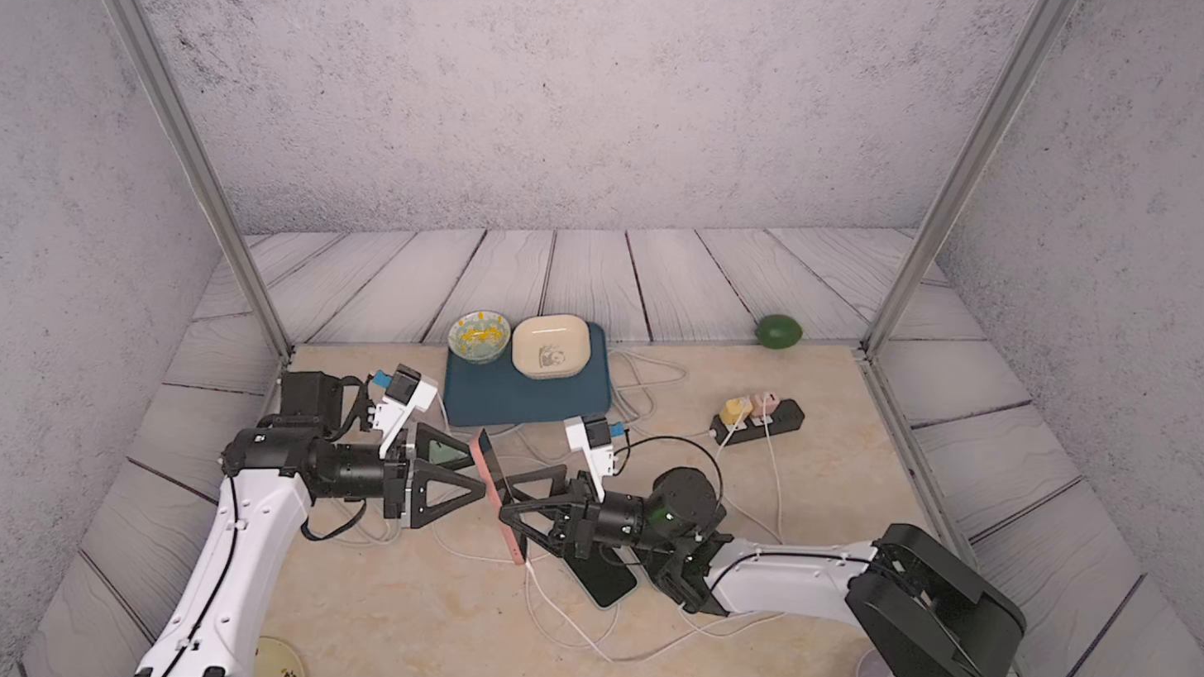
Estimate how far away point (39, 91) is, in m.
0.677
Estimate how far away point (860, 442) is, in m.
1.089
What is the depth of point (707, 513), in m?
0.624
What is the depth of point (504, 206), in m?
1.047
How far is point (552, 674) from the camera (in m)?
0.836
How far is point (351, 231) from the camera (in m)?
1.079
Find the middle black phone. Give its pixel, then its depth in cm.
(599, 570), 90.6 cm
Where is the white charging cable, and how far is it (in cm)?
(602, 626), 87.9 cm
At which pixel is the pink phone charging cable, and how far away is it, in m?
(705, 636), 0.865 m
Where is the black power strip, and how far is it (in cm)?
(787, 415), 109.0 cm
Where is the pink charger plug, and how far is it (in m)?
(766, 402), 1.049 m
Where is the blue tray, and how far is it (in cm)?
(476, 395), 114.4 cm
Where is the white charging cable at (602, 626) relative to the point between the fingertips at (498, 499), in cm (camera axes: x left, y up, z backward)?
-13.3, -21.1, -19.1
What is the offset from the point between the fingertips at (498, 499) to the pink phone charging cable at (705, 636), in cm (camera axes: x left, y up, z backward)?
-27.4, -22.0, -17.8
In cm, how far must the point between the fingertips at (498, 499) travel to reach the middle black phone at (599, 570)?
29.1
